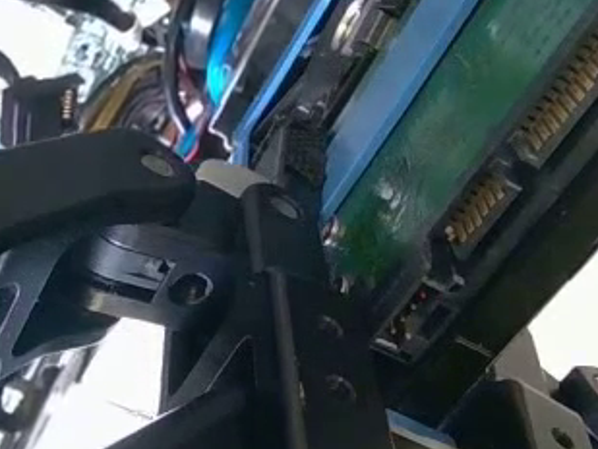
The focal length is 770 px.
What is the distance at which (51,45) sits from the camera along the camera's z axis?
1.121 feet

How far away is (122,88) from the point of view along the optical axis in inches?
11.42

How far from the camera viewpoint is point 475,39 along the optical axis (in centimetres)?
11.5

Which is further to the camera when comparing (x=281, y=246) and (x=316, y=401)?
(x=281, y=246)

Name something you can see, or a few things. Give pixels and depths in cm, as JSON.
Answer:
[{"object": "disk", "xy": [517, 91], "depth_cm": 10.0}]

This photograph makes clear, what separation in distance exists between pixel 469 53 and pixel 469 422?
0.179ft

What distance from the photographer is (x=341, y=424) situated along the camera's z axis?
7.7 cm

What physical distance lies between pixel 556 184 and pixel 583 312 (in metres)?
0.380

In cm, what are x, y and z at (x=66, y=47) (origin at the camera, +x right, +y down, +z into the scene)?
(-10.4, -7.9, 34.4)

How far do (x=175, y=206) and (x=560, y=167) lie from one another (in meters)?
0.051

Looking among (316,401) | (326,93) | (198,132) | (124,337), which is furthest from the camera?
(198,132)

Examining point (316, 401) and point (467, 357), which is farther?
point (467, 357)

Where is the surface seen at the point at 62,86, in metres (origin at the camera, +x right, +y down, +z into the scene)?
(-0.047, -0.028, 0.154)

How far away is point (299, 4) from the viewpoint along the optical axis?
20.8 centimetres

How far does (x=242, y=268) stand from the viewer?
106 mm

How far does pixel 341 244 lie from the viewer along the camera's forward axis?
0.129 metres

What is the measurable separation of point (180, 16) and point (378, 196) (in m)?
0.156

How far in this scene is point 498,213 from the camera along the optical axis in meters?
0.101
